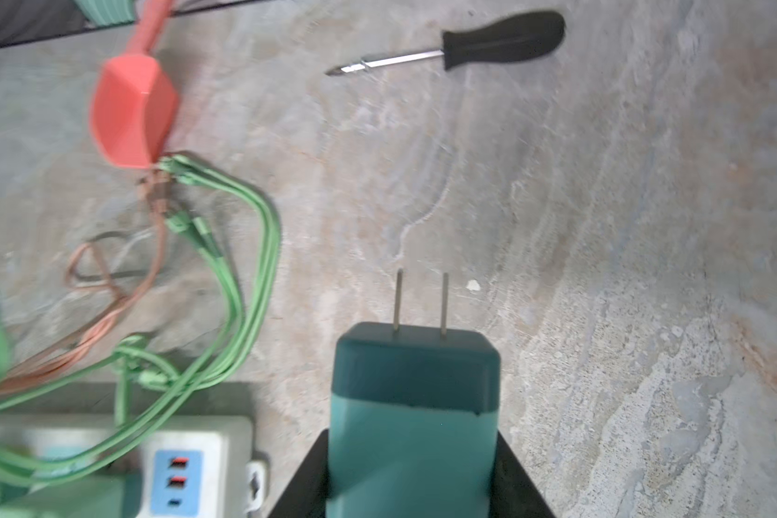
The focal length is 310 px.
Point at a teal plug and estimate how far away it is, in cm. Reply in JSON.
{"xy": [415, 378], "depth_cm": 7.2}
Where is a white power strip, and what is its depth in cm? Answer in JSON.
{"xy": [206, 483], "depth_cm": 18.6}
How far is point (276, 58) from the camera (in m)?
0.272
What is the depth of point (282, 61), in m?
0.270
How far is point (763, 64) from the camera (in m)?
0.209
